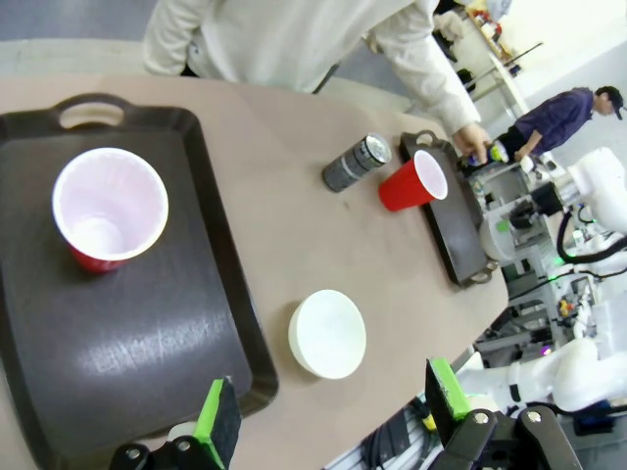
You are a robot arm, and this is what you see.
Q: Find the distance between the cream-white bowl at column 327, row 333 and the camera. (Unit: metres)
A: 0.435 m
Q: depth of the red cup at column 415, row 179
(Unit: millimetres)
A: 593 mm
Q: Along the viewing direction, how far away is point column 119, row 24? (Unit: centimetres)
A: 134.4 cm
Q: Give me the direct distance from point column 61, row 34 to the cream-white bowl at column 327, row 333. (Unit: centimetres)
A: 171.7 cm
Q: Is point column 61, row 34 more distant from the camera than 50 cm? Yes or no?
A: Yes
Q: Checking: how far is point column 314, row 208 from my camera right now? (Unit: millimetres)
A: 556 mm
